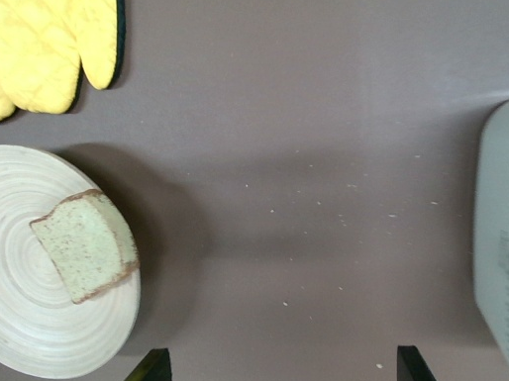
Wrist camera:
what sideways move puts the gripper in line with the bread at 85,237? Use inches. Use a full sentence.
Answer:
The lateral move that lines the hand up with the bread at 85,237 is 10.1 inches left.
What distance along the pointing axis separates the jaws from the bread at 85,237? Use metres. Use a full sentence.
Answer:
The forward offset of the bread at 85,237 from the gripper's fingertips along the gripper's axis is 0.300 metres.
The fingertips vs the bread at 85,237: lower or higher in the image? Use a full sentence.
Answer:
The fingertips are lower in the image.
